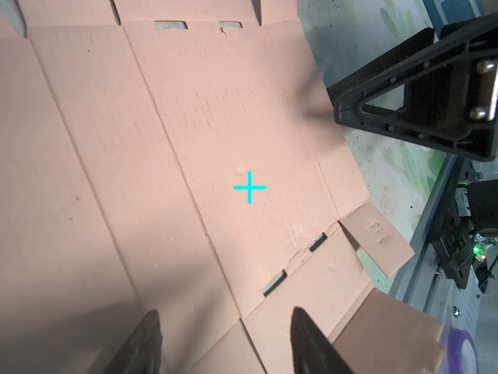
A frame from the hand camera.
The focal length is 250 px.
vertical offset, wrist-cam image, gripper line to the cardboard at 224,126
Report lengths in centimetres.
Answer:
5 centimetres up
